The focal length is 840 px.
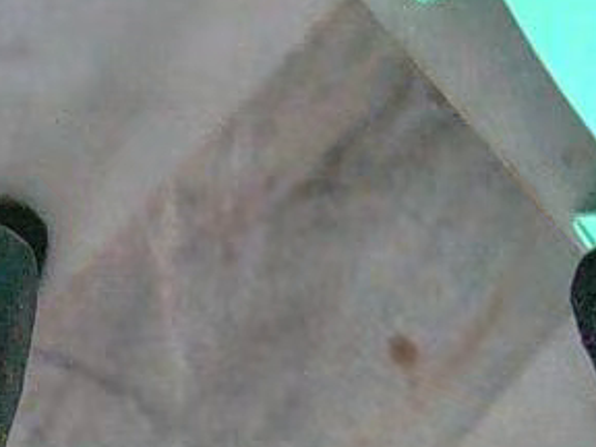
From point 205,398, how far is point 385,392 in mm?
147

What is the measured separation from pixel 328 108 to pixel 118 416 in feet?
0.96

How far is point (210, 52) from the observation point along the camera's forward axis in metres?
0.64

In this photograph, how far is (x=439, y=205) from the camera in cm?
69.0

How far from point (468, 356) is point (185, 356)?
23.4 centimetres

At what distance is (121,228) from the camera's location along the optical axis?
25.11 inches

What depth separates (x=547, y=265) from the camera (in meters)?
0.71

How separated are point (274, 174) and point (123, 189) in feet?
0.39

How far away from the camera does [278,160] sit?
66.1cm

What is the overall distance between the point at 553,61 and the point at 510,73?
0.11m

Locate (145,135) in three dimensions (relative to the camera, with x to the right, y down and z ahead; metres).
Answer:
(-0.117, -0.068, 0.636)

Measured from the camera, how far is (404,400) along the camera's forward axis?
2.281 feet

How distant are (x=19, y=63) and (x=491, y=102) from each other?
1.227ft

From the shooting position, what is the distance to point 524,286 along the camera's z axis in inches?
28.01

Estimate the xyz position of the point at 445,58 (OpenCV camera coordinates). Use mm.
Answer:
(119, -133, 681)

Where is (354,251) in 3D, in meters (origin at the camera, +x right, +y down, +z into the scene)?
(0.045, 0.022, 0.678)

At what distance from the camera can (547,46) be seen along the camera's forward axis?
1.879 feet

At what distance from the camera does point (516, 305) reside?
28.01 inches
